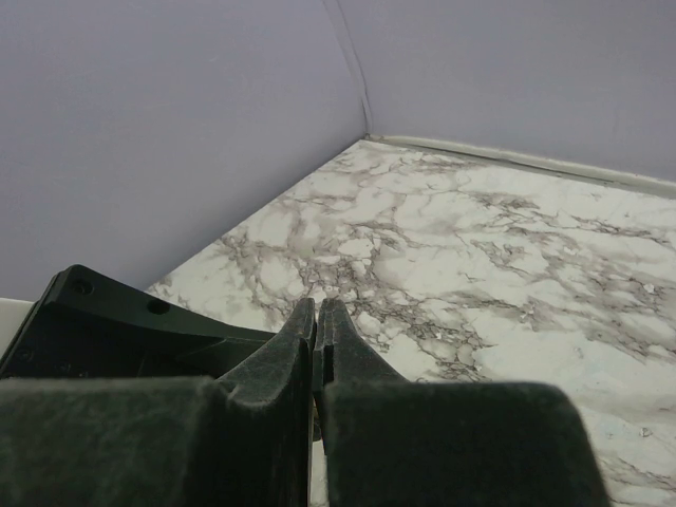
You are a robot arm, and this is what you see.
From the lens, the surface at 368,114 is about 35 inches away.
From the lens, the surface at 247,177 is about 30 inches away.
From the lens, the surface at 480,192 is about 24 inches away.
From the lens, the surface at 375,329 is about 18 inches away.
